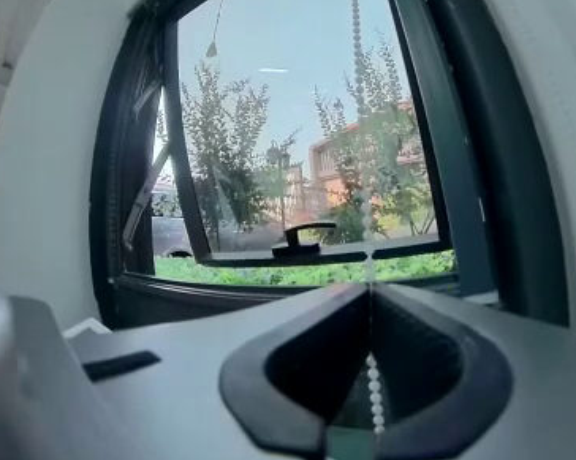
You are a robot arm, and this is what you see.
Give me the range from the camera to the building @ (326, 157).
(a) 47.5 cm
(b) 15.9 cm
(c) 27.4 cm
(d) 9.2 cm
(a)
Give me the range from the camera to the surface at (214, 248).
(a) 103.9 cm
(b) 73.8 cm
(b)
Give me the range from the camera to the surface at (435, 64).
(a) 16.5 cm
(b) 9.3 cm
(a)
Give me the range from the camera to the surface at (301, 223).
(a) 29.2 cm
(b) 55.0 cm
(b)
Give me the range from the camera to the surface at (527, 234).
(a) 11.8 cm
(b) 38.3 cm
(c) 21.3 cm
(a)
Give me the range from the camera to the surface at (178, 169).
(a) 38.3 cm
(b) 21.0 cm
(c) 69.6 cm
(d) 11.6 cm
(c)
